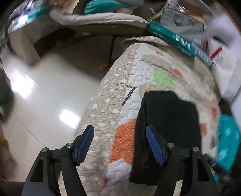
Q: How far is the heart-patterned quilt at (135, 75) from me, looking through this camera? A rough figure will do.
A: approximately 26cm
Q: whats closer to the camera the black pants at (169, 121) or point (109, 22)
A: the black pants at (169, 121)
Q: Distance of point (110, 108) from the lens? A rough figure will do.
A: approximately 21cm
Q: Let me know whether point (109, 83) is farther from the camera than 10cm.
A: yes
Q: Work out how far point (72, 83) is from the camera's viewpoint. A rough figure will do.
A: approximately 59cm
